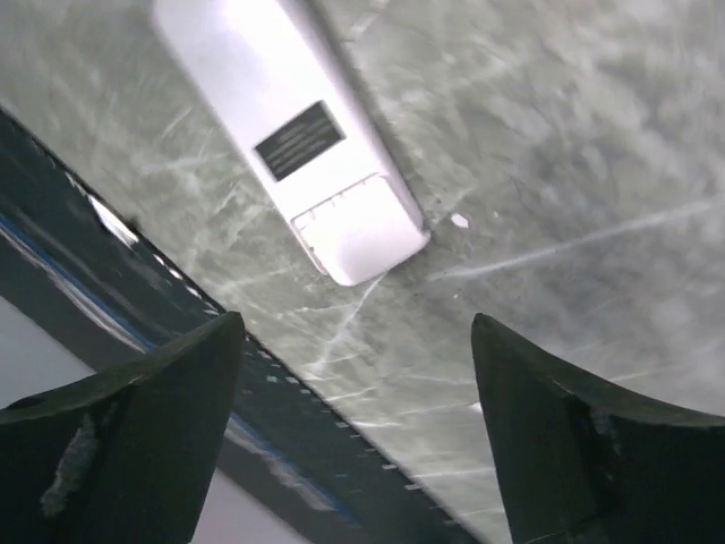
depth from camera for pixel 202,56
17.2 cm.

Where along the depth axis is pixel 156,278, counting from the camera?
25.3 cm.

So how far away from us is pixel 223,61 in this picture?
17.1 cm.

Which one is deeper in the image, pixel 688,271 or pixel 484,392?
Pixel 688,271.

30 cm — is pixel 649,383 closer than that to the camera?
Yes.

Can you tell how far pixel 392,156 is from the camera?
19.1 cm.

